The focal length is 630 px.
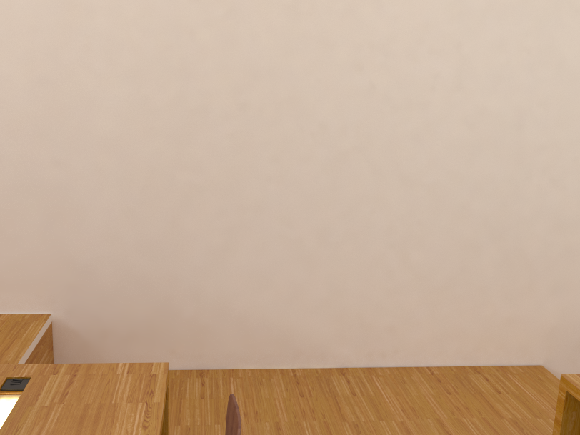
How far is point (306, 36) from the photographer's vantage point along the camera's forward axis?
364 cm

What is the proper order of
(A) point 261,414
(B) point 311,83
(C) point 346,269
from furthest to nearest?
(C) point 346,269 → (B) point 311,83 → (A) point 261,414

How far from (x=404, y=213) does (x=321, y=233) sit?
0.53 m

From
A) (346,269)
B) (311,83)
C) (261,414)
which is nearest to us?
(261,414)

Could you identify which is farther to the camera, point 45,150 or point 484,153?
point 484,153

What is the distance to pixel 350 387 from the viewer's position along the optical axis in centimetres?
379

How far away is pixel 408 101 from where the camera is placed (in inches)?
149

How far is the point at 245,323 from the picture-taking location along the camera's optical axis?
3929 millimetres

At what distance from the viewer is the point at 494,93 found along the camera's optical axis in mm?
3853

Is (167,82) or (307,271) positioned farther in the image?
(307,271)

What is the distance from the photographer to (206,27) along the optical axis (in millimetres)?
3557

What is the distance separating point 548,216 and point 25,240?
10.5 feet

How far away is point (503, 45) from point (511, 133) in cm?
53

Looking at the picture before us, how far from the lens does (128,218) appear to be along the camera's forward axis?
3.70 m

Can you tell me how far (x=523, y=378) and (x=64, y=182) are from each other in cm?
306

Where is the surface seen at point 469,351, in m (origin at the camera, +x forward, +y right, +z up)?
(4.17, 1.18, -0.88)

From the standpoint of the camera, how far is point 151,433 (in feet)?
6.74

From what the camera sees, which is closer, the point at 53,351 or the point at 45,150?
the point at 45,150

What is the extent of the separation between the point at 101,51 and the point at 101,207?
0.88 metres

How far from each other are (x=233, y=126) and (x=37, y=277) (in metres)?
1.47

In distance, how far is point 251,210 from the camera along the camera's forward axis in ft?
12.4

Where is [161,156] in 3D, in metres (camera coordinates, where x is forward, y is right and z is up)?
(3.66, -0.74, 0.35)

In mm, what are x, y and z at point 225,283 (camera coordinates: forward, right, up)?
(3860, -396, -407)
